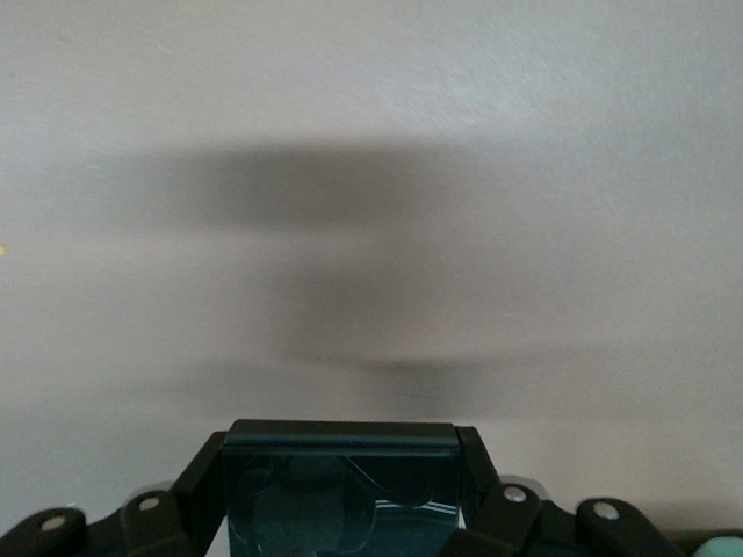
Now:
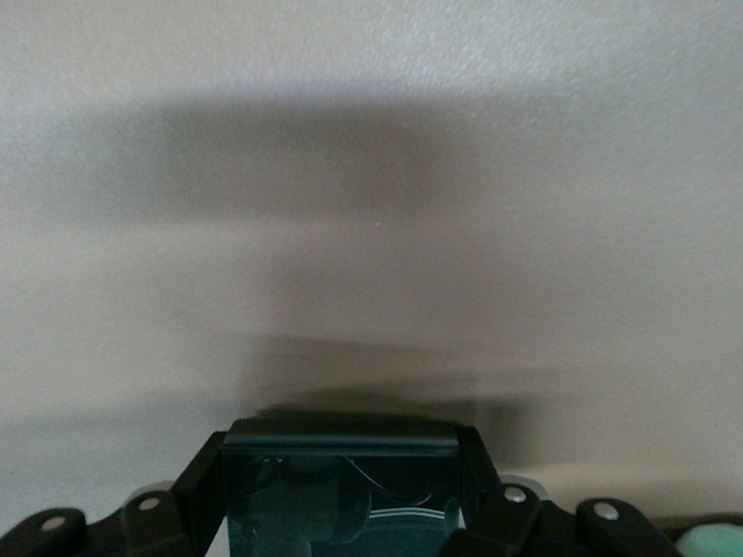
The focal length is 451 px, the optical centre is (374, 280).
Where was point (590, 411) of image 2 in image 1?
[637, 446]
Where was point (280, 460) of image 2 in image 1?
moved
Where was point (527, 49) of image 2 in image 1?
[612, 210]
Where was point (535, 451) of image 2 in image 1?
[595, 474]
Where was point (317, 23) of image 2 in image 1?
[480, 187]
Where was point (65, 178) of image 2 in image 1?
[291, 269]
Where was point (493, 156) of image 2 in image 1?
[584, 272]
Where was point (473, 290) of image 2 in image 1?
[562, 358]
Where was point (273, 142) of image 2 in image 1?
[440, 255]
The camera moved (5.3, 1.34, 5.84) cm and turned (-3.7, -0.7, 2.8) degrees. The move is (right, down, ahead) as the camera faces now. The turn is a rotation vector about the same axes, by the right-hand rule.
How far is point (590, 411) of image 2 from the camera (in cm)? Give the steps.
Match in image 1: (637, 446)
Lens distortion: small
With the camera's turn undone = (637, 446) rotated by (3.7, 0.7, -2.8) degrees = (646, 402)
Shift in x = 646 − 590 = 56 px
Pixels from centre = 646 − 374 = 272 px
Depth = (focal length × move right − pixels from centre × move ahead) / shift = (451 × 5.3 − 272 × 5.84) / 56 = (2390.3 − 1588.48) / 56 = 801.82 / 56 = 14.3 cm
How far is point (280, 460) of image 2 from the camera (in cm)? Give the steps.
Match in image 1: it moved, so can't triangulate
Depth ≈ 12.7 cm
